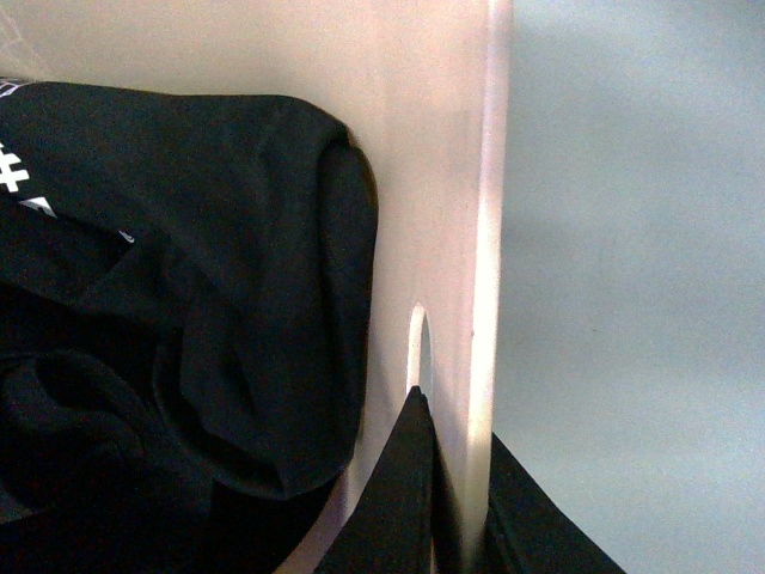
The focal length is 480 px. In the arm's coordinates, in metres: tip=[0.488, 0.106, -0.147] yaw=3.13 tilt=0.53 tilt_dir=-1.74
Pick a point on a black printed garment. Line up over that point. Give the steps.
Black printed garment: at (187, 236)
Spot straight below the gripper: (401, 375)
Gap right in the image ≈ -0.084 m
Gap up in the image ≈ 0.046 m
Image right, in the arm's axes = (cos(yaw), sin(yaw)) = (cos(3.13), sin(3.13)) = (-1.000, 0.012)
Image up, in the arm's axes = (-sin(yaw), cos(yaw)) = (-0.012, -1.000)
Move = gap right × image right + gap up × image up = -0.084 × (-1.000, 0.012) + 0.046 × (-0.012, -1.000) = (0.083, -0.047) m
Goal = tip + move = (0.488, 0.106) + (0.083, -0.047) = (0.571, 0.059) m
Distance to move = √(0.083² + (-0.047)²) = 0.095 m
Already lined up (within 0.02 m)? 0.095 ≥ 0.02, so no
